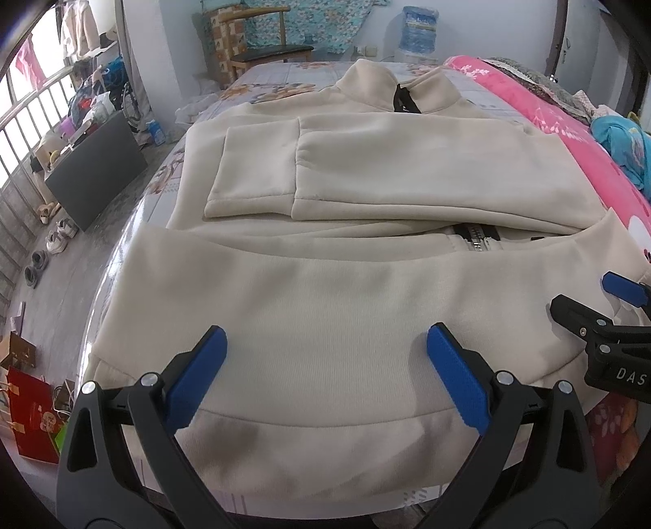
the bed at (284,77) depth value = 403 millimetres
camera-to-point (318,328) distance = 117 millimetres
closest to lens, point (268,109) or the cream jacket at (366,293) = the cream jacket at (366,293)
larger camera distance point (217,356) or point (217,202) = point (217,202)
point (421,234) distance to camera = 153 millimetres
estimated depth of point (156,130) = 1183 millimetres
